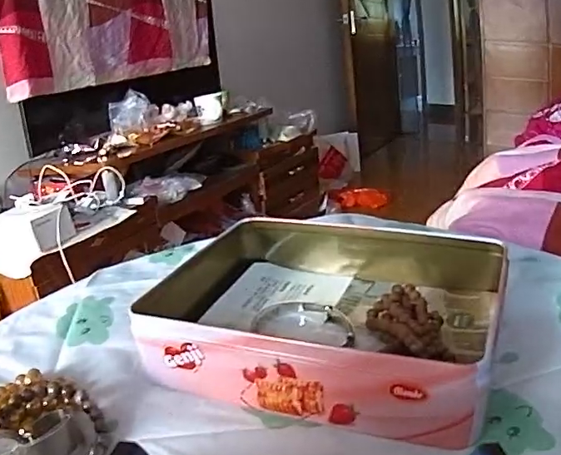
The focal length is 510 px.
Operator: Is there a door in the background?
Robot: Yes, there is a dark wooden door standing open at the back of the room.
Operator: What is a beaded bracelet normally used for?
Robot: It is normally worn around the wrist as jewellery.
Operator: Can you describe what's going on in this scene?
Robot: An open pink tin holding a beaded string, a ring-shaped bangle and some paper sits on a table with a white and green patterned cloth. Behind it is a wooden cabinet cluttered with plastic bags and other items, beneath a dark screen partly covered by a pink and white cloth. A doorway and some pink bedding are also in view.
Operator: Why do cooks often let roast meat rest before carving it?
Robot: Resting helps the meat hold on to its juices when it is cut.
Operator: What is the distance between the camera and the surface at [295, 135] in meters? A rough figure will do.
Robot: Depth: 2.0 m.
